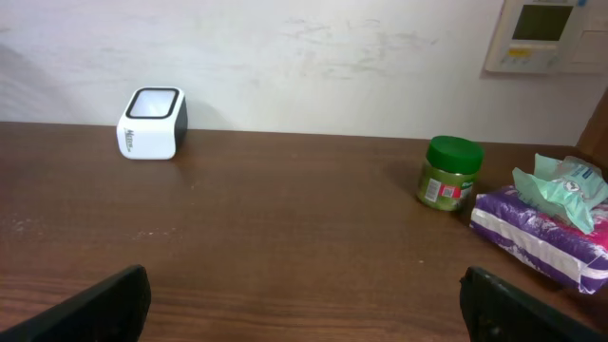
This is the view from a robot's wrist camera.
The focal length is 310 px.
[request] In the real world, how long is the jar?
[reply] 99 millimetres, roughly.
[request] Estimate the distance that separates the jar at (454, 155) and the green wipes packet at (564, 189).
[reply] My estimate is 110 millimetres.
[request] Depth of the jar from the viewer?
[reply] That's 375 millimetres.
